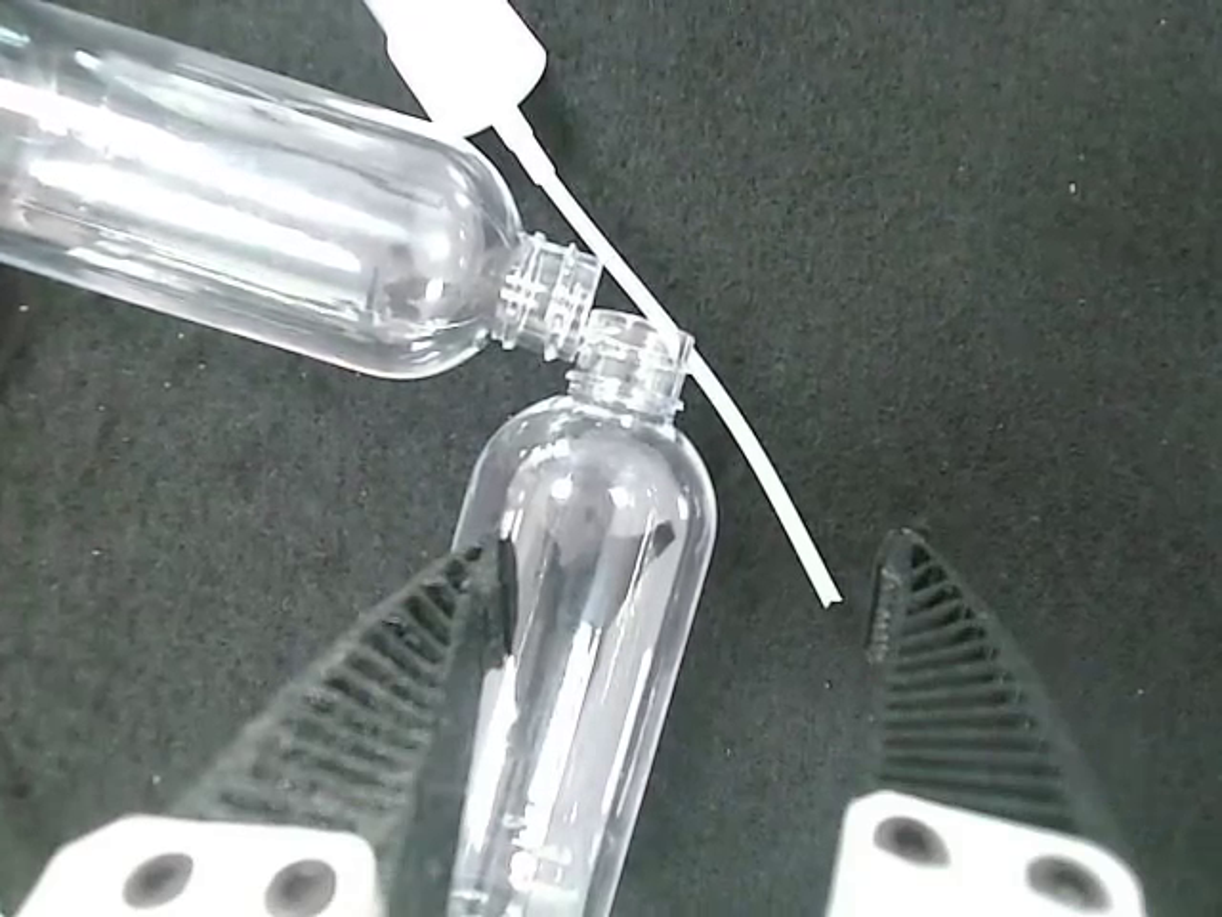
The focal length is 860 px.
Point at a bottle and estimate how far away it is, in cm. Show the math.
Pixel: (197, 186)
Endpoints: (240, 333), (315, 88)
Size in pixels = sqrt((315 - 240)^2 + (333 - 88)^2) = 256 px
Actual size ≈ 4.2 cm
Distance = focal length * actual size / size in pixels = 860 * 4.2 / 256 = 14.1 cm
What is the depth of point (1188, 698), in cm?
17.3
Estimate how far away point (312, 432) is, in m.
0.170
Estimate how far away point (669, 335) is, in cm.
14.0
